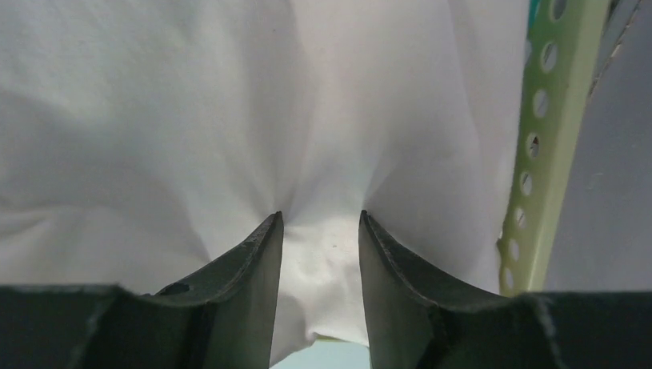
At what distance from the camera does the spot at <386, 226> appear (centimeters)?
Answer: 14.2 centimeters
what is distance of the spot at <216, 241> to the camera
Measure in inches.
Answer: 6.2 inches
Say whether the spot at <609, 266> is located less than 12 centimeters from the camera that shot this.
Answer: no
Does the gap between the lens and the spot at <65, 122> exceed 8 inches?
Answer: no
